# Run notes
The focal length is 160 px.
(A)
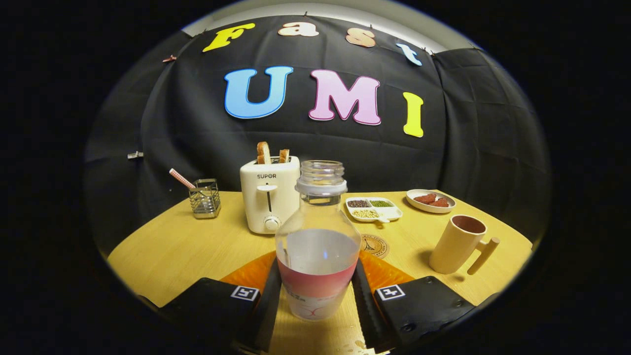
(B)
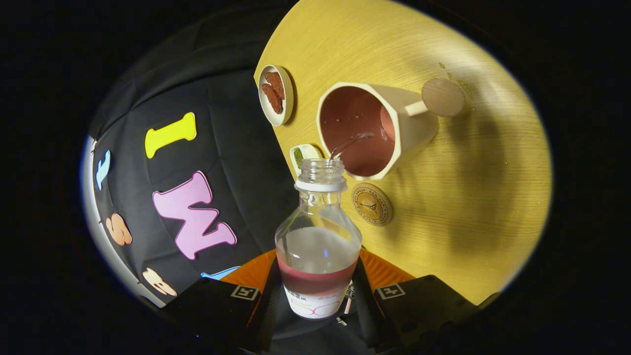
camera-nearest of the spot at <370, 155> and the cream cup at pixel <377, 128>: the spot at <370, 155>
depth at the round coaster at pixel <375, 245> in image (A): 280 millimeters
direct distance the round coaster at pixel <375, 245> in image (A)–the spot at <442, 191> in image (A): 1010 millimeters
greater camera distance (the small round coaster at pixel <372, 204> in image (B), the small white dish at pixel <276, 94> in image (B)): the small white dish
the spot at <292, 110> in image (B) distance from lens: 371 millimeters
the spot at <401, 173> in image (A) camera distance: 804 millimeters
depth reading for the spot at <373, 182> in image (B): 268 millimeters
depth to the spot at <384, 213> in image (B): 271 millimeters
